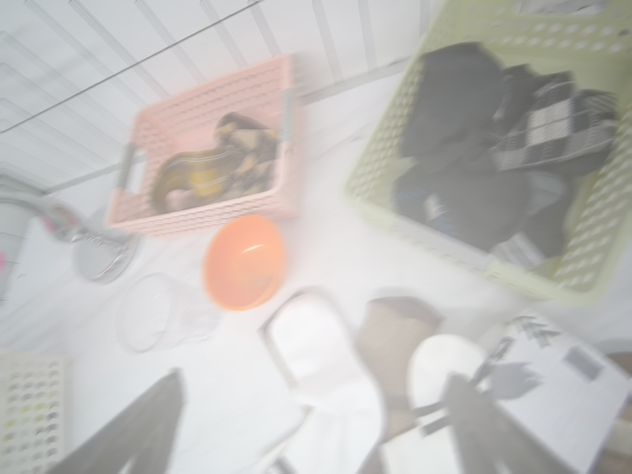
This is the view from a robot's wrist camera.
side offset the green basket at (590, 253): right: 8.4 inches
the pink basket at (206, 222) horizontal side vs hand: left
